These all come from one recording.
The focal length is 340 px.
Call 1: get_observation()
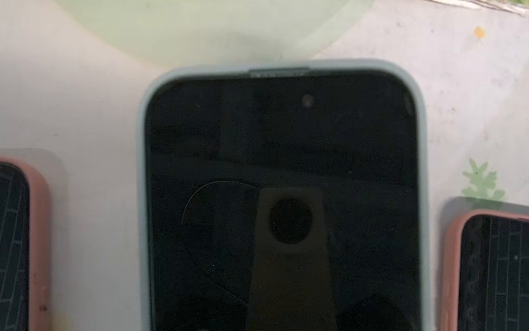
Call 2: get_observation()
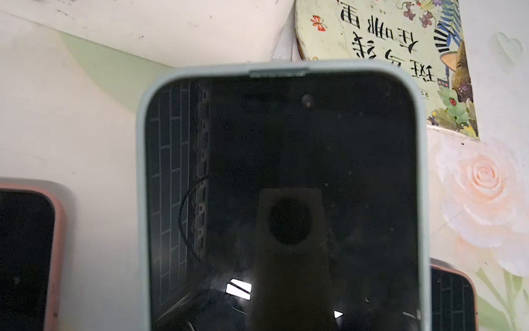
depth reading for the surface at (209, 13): 0.188 m
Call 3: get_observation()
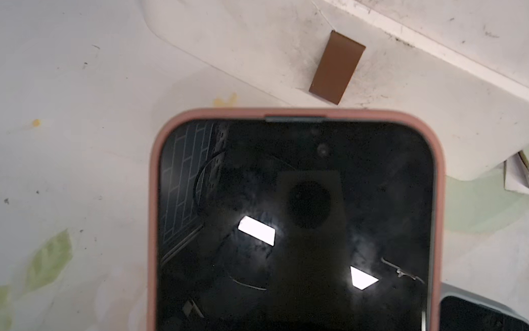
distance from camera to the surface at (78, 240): 0.181 m
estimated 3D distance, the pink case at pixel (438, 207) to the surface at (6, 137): 0.220 m
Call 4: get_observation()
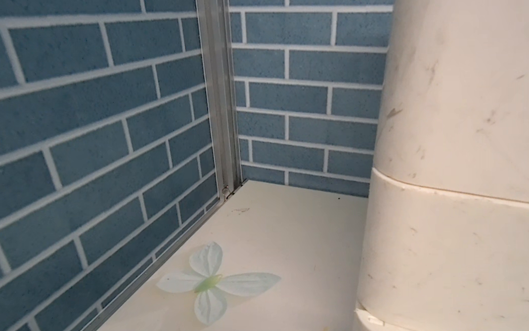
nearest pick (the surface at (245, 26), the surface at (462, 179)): the surface at (462, 179)
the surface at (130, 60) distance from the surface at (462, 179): 0.350 m
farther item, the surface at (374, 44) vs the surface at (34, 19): the surface at (374, 44)
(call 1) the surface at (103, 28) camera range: 0.165 m
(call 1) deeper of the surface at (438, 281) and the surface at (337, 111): the surface at (438, 281)
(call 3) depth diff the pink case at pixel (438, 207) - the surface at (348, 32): -0.108 m
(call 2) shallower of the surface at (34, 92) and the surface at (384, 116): the surface at (384, 116)
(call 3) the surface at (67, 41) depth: 0.235 m
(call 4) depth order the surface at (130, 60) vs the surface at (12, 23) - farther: the surface at (130, 60)
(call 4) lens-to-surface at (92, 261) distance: 0.358 m
